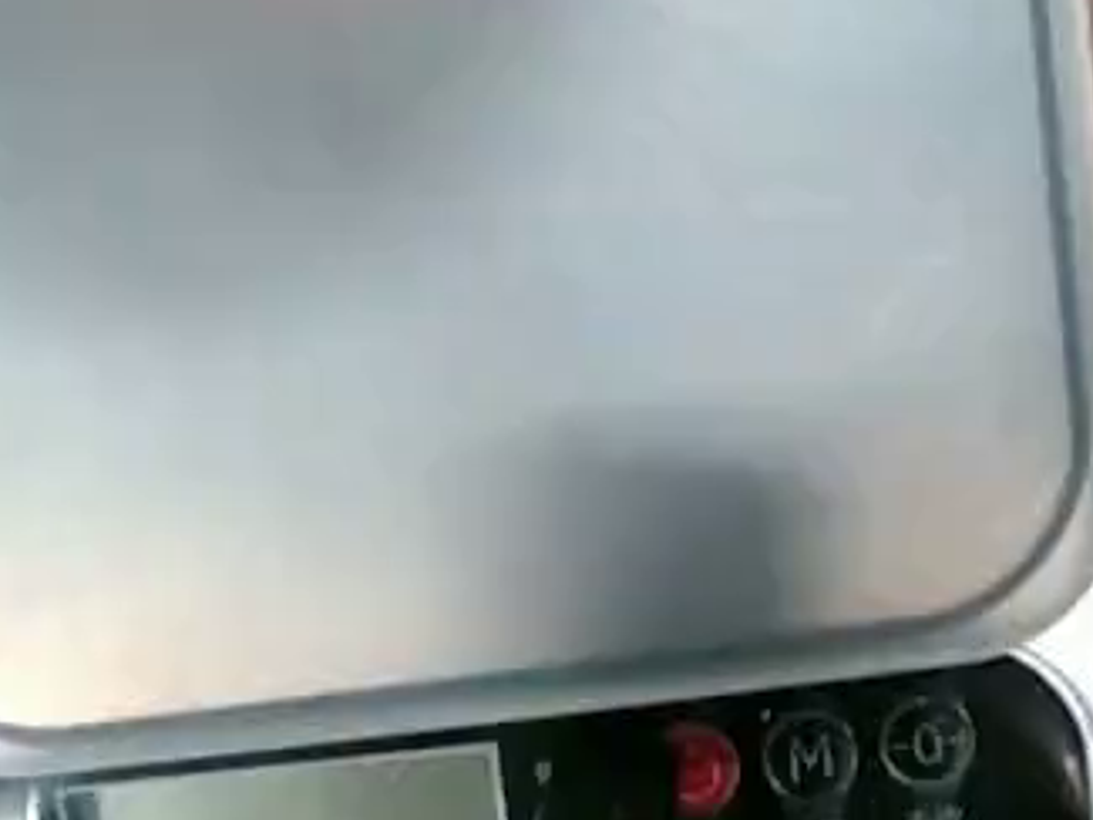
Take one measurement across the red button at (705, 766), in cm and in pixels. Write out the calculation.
True size: about 1.1 cm
Edges: (699, 724), (712, 814)
Size in the image = sqrt((712 - 699)^2 + (814 - 724)^2) = 91 px
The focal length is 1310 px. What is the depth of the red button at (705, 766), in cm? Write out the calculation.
Distance = focal length * true size / size in the image = 1310 * 1.1 / 91 = 15.8 cm
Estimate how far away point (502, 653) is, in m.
0.143
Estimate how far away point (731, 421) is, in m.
0.141
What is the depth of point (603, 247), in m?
0.139
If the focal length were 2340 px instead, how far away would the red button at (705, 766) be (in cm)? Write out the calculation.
Distance = focal length * true size / size in the image = 2340 * 1.1 / 91 = 28.3 cm
